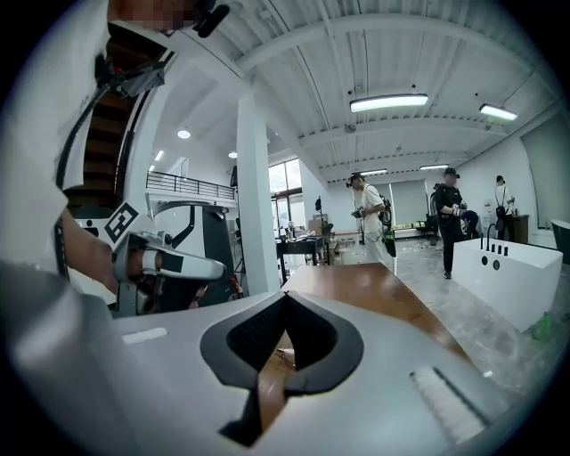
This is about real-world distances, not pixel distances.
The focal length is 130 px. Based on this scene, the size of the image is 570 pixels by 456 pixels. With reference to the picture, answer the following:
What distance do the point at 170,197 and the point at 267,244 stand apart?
639.7 centimetres

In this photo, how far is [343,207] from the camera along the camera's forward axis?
18.496ft

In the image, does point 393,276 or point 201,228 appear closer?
point 393,276

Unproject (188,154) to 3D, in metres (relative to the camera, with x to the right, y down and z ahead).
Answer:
(-4.704, -3.371, 5.104)

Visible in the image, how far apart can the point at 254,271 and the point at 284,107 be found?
2384mm

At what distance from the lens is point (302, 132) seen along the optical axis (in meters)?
2.405

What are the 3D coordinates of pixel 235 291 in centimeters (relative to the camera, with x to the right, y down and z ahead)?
(-52.3, 67.6, 123.1)

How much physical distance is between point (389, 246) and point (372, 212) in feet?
1.666

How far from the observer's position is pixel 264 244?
1129 mm

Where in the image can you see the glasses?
[285, 354]

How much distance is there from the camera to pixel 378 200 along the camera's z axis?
1.500 meters

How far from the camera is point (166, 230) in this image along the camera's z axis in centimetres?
85.8

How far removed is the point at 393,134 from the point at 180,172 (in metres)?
8.264

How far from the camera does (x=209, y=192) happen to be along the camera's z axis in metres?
6.551

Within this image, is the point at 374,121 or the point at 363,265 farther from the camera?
the point at 374,121

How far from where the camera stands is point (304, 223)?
634.9cm

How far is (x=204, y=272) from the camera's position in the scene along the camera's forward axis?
0.482 feet

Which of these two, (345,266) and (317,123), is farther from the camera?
(317,123)
